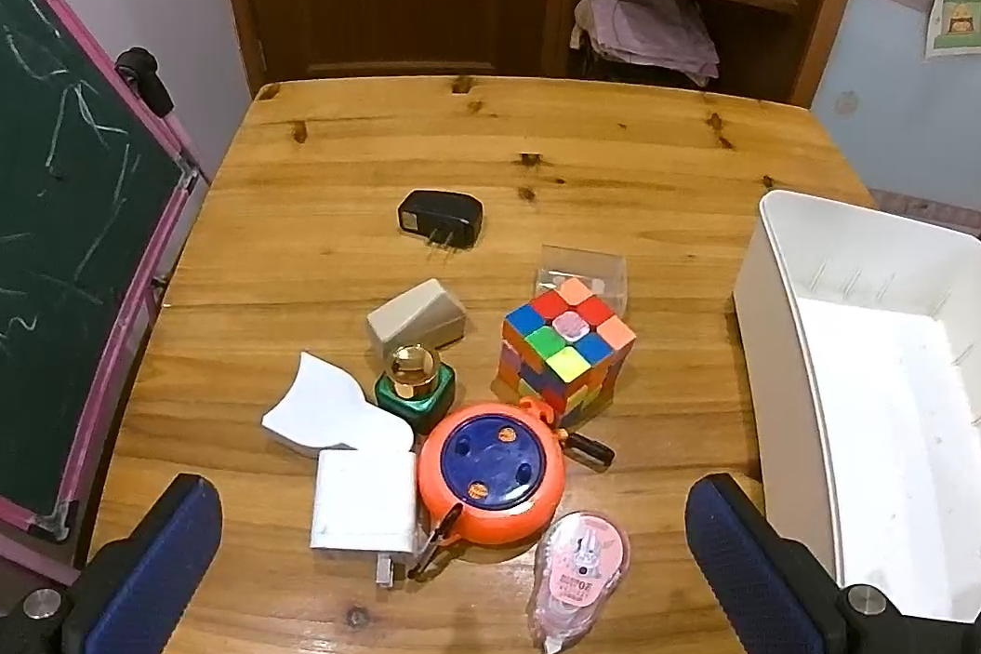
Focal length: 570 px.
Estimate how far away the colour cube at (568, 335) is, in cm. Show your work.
True span ≈ 6.9 cm
Edges: (535, 396), (592, 294)
Apparent span = √((592 − 535)² + (396 − 294)²) = 117 px
Depth = focal length × true span / apparent span = 570 × 6.9 / 117 = 33.6 cm
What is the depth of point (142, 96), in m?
0.621
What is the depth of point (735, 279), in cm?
41.3
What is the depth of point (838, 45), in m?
0.733
